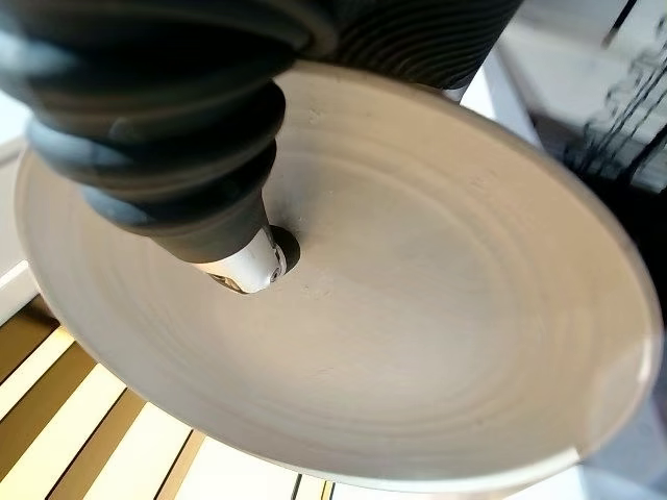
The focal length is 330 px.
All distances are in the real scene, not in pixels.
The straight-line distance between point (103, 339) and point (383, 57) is 17.4 cm.
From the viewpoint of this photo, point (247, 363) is 19.4 cm away.
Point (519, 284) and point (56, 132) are 13.1 cm apart.
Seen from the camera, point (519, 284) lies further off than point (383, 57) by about 2.1 cm.
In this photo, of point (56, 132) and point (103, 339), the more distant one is point (103, 339).
